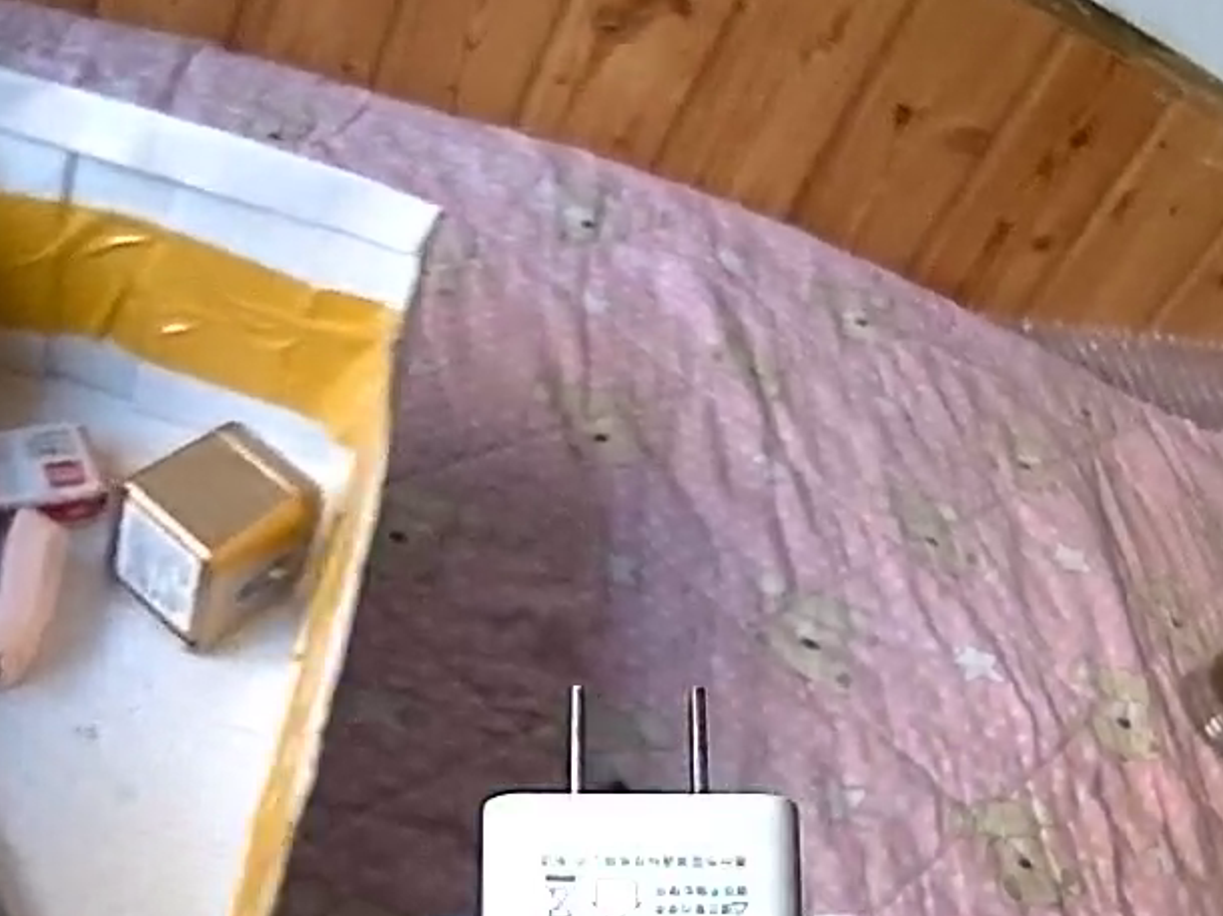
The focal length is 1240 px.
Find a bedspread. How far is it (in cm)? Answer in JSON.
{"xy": [1049, 752], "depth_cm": 52.9}
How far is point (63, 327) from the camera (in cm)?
41.6
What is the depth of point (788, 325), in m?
0.687
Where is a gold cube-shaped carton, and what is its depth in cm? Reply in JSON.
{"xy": [217, 552], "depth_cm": 35.4}
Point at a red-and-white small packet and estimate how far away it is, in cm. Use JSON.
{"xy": [1, 472], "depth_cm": 37.5}
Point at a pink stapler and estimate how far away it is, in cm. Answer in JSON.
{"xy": [1, 592], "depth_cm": 33.8}
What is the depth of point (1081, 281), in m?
0.787
